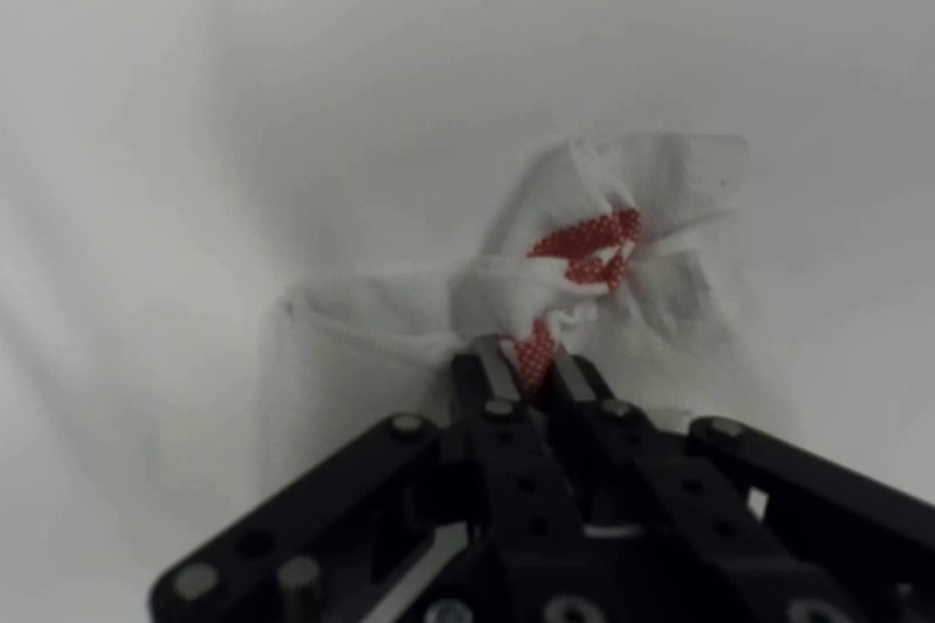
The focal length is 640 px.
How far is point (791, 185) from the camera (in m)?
0.170
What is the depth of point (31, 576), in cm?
20.8
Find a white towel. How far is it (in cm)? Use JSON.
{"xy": [605, 276], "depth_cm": 17.0}
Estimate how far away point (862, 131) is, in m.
0.166
